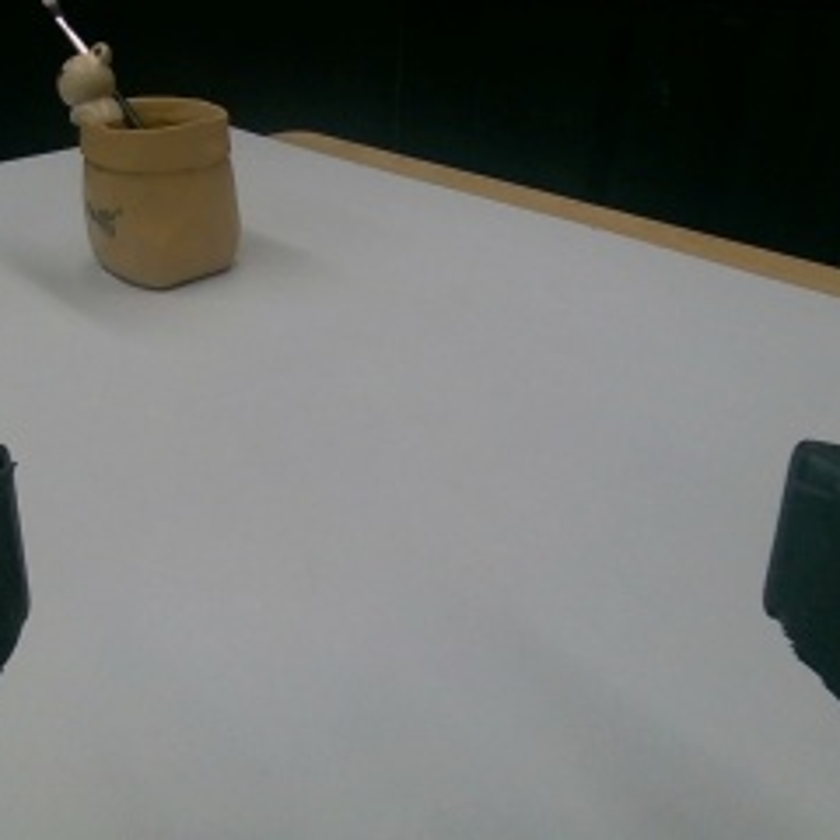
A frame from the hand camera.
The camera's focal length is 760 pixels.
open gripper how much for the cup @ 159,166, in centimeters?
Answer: The real-world width of the cup @ 159,166 is close to 7.4 cm.
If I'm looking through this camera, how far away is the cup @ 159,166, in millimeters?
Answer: The cup @ 159,166 lies at roughly 350 mm from the camera.
